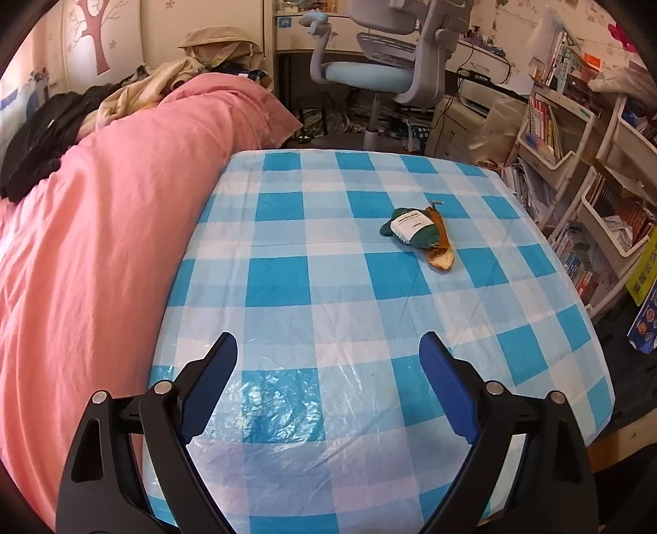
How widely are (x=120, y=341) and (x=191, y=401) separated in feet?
0.459

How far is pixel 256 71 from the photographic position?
0.579 metres

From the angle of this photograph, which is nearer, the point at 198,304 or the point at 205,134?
the point at 198,304

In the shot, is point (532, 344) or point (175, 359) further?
point (532, 344)

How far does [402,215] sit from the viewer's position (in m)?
0.256

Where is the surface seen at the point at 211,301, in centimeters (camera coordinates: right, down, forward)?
(-10.1, 2.9, 20.4)

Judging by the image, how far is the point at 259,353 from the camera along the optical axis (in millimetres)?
180

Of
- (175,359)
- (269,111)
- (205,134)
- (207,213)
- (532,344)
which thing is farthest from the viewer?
(269,111)

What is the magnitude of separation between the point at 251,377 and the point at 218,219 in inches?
7.23

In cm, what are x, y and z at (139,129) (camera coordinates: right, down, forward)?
(-37.1, -27.3, 34.1)

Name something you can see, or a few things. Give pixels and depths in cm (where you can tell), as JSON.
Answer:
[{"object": "orange peel", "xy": [442, 255], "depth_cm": 24.5}, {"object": "white label", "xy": [412, 232], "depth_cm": 24.0}, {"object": "pink quilt", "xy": [95, 230]}, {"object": "blue-checked tablecloth", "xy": [329, 321], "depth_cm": 20.3}, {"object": "office chair", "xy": [378, 66], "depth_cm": 52.4}]

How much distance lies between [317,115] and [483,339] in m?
1.436

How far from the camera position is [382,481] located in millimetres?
120

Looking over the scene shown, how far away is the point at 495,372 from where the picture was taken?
17.1 centimetres

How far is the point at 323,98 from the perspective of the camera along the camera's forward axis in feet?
4.401

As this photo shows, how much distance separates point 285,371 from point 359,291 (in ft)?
0.312

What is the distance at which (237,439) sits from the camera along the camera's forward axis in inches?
5.31

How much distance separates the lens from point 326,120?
1.294m
